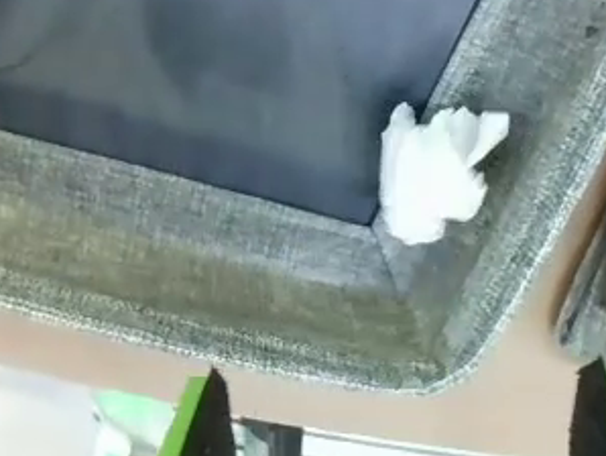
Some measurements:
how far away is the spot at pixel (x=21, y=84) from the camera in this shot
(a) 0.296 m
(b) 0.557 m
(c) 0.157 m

(a)

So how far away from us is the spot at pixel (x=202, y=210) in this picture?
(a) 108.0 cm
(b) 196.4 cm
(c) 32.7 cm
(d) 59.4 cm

(c)

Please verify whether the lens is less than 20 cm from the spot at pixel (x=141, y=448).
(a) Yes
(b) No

(b)

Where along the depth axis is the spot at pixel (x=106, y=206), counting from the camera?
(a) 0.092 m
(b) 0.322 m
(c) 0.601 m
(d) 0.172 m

(b)

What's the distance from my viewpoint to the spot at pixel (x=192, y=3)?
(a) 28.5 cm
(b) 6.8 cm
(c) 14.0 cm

(a)

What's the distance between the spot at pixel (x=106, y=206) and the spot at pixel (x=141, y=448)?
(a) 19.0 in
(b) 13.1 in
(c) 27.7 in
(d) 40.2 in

(b)

